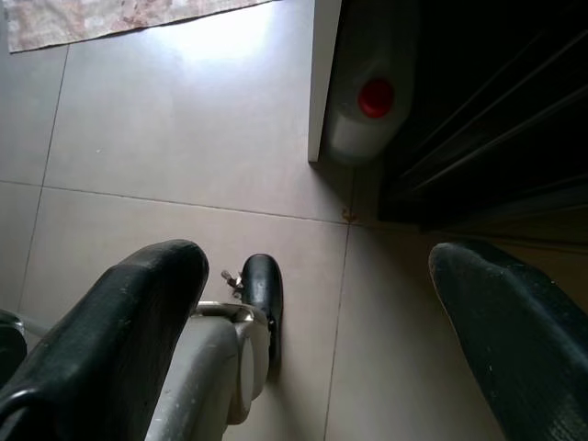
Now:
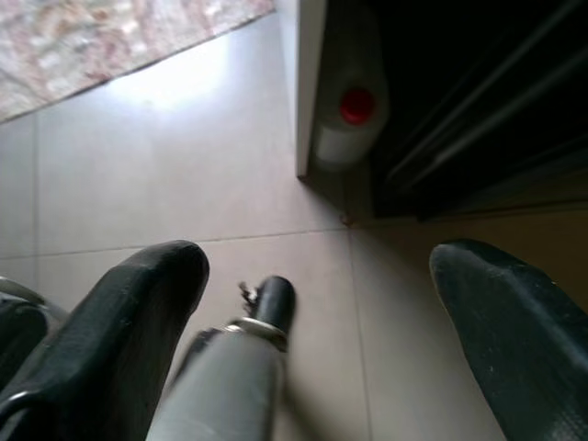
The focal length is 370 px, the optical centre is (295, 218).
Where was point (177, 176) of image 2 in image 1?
[191, 137]
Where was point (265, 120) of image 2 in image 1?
[288, 99]
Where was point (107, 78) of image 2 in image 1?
[143, 26]
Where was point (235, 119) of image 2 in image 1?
[260, 92]
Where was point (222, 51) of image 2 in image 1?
[261, 20]
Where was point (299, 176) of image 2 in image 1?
[311, 162]
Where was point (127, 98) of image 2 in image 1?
[158, 50]
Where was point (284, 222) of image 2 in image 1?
[286, 204]
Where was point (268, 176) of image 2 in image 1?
[280, 155]
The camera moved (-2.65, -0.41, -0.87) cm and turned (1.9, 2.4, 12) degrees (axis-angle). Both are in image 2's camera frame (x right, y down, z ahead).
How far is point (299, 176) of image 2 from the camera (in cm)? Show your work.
In image 1: (311, 162)
Lens distortion: small
With the camera's turn undone = (311, 162) rotated by (-1.9, -2.4, -12) degrees = (285, 174)
Parallax in x = 285 - 299 = -14 px
Pixels from centre = 285 - 295 = -10 px
Depth = (focal length * move right - pixels from centre * move ahead) / parallax = (370 * (-2.65) - (-10) * (-0.87)) / (-14) = (-980.5 - 8.7) / (-14) = -989.2 / (-14) = 70.7 cm
